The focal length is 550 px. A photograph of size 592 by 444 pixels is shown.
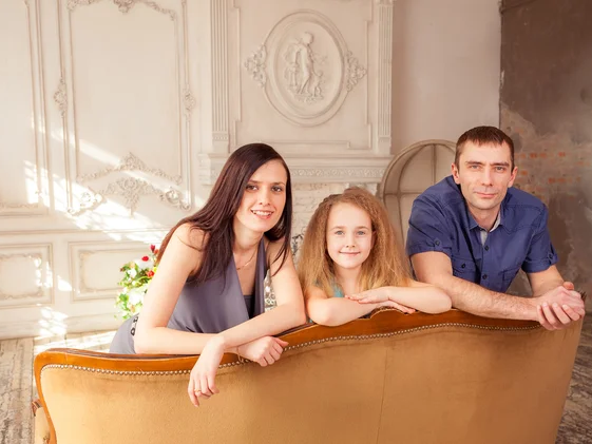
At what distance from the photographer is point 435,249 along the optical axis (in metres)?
2.26

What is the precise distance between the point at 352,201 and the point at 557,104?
4539 mm

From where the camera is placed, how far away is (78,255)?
16.0 feet

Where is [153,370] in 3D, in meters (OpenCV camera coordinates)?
(-0.33, 0.35, 1.28)

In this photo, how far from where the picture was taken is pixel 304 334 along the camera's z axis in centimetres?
143

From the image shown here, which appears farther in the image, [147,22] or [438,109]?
[438,109]

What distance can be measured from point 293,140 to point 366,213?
3533mm

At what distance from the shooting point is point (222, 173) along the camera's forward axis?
185cm

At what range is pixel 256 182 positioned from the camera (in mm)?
1837

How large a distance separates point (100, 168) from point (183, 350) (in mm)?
3774

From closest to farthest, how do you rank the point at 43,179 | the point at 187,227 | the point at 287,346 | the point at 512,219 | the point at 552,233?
1. the point at 287,346
2. the point at 187,227
3. the point at 512,219
4. the point at 43,179
5. the point at 552,233

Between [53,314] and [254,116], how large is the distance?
257 centimetres

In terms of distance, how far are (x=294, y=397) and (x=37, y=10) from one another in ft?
14.5

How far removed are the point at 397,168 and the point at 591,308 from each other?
91.3 inches

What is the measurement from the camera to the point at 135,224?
5046mm

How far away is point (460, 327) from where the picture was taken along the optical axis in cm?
161

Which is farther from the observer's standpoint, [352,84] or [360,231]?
[352,84]

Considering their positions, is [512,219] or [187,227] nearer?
[187,227]

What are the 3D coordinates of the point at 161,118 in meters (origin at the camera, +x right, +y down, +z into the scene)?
(-1.24, -0.95, 5.06)

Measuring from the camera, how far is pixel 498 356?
1662 millimetres

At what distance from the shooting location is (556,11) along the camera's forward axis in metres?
5.61

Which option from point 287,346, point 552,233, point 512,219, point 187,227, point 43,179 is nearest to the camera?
point 287,346

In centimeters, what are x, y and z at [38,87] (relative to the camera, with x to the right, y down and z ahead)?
(-218, -115, 464)
